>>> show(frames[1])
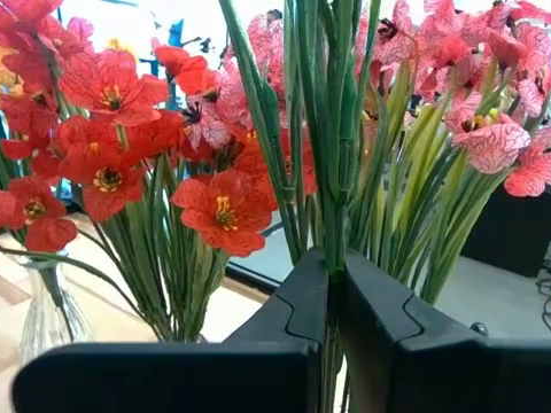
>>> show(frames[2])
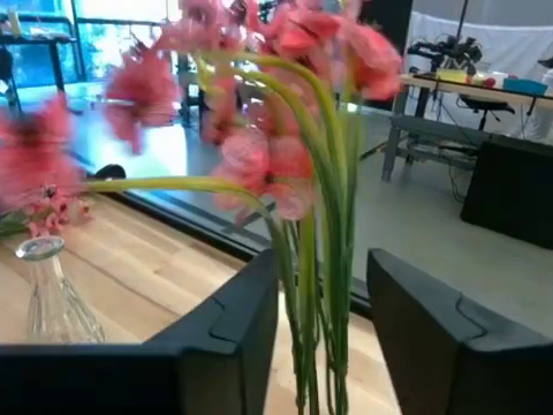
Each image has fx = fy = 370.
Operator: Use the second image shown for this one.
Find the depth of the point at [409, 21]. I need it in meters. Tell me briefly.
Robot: About 3.973 m from the camera.
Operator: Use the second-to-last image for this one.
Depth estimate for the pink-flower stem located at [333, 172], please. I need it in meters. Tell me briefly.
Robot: About 0.092 m from the camera.
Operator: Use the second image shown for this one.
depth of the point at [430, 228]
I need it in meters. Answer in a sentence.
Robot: Its depth is about 2.377 m.
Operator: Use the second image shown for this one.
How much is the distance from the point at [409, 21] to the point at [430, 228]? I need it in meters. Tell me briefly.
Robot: Best guess: 2.734 m.
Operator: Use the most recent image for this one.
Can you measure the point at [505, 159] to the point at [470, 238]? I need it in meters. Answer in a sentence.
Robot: They're about 0.521 m apart.
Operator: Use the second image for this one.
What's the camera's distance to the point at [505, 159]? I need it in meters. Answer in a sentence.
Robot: The depth is 2.181 m.
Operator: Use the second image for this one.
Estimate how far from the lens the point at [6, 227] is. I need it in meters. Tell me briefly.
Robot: Around 0.576 m.
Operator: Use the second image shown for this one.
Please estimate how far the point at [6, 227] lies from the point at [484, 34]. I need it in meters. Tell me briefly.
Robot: Best guess: 3.899 m.
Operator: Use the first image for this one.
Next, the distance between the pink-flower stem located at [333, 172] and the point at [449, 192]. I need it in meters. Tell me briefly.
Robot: Somewhere around 0.073 m.
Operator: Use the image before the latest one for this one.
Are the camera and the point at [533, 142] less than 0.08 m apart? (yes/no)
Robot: No
